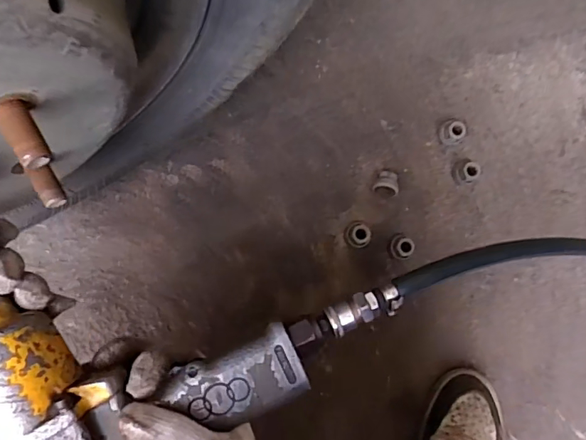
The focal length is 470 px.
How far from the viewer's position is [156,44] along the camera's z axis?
0.32 meters

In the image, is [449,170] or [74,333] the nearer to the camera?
[74,333]

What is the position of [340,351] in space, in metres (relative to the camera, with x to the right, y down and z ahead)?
(0.058, 0.161, 0.580)

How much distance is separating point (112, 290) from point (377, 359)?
13.06 inches

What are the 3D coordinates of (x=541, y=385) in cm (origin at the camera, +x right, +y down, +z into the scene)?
(31.6, 21.0, 59.9)

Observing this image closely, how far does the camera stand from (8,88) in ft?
0.63

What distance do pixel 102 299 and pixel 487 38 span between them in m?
0.58

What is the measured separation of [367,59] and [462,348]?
38.8 cm

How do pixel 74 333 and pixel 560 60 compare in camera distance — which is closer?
pixel 74 333

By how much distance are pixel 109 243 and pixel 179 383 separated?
12.39 inches

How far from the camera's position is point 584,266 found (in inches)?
24.30

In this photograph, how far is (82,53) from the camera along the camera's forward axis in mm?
198

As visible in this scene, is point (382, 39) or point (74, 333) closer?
point (74, 333)

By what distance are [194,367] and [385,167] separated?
38.7 cm

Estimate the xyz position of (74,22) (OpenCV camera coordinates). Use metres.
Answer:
(-0.084, -0.076, 0.181)

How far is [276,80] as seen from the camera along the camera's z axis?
0.59 metres

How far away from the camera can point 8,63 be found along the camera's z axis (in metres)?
0.18

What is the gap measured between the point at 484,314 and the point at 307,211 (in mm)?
264

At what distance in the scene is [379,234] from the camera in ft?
1.94

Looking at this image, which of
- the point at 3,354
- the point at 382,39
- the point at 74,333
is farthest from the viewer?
the point at 382,39

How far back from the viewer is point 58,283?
1.811ft

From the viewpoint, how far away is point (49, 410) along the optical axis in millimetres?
268

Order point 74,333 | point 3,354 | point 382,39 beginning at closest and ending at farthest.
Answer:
point 3,354
point 74,333
point 382,39
